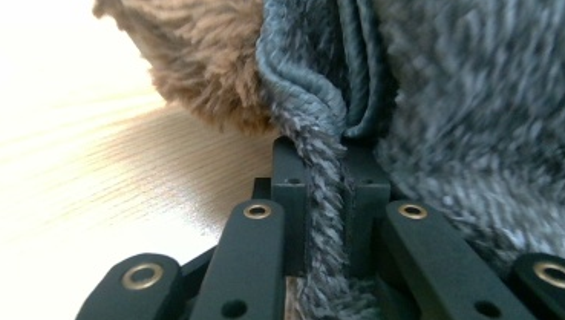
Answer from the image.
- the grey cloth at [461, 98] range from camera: 76 millimetres.
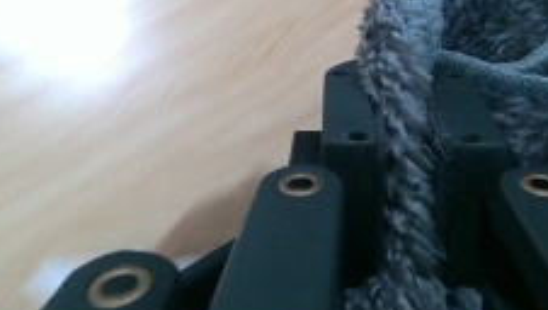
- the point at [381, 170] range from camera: 88 millimetres.
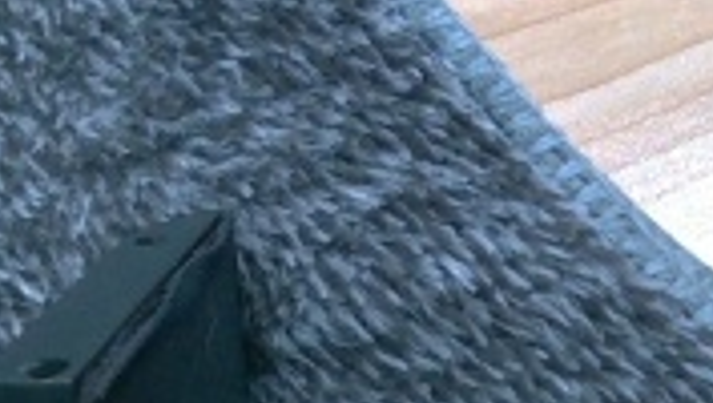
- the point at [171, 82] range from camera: 119 millimetres.
